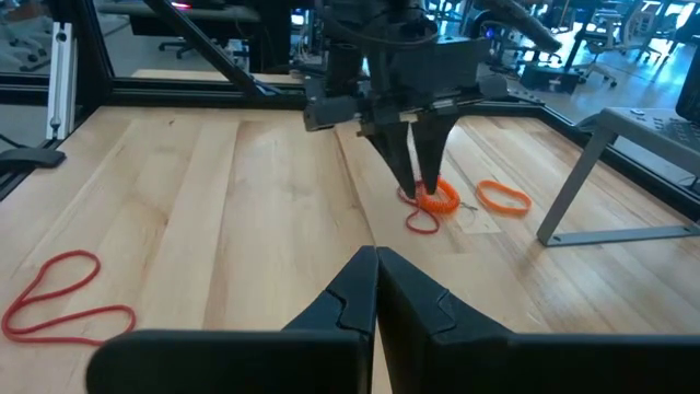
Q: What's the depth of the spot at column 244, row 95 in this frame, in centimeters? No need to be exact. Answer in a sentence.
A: The spot at column 244, row 95 has a depth from the camera of 55 cm.
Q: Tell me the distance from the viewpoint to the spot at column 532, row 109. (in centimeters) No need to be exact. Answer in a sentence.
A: Along the camera's viewing axis, the spot at column 532, row 109 is 64 cm out.
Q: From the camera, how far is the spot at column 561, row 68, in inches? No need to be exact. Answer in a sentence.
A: The camera sees the spot at column 561, row 68 at a depth of 155 in.
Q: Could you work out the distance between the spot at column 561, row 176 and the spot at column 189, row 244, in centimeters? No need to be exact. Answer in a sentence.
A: As the crow flies, the spot at column 561, row 176 to the spot at column 189, row 244 is 46 cm.
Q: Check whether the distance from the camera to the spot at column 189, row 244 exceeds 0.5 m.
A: nope
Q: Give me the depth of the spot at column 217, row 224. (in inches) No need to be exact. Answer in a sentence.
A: The depth of the spot at column 217, row 224 is 13 in.
